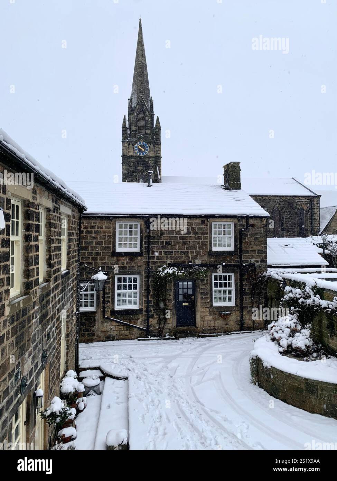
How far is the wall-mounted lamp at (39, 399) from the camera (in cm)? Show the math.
Opposite edges: (38, 389), (38, 409)
True size ≈ 36.6 cm
Apparent size = 409 - 389 = 20 px
Focal length ≈ 290 px
Distance = focal length × true size / apparent size = 290 × 36.6 / 20 = 530.7 cm
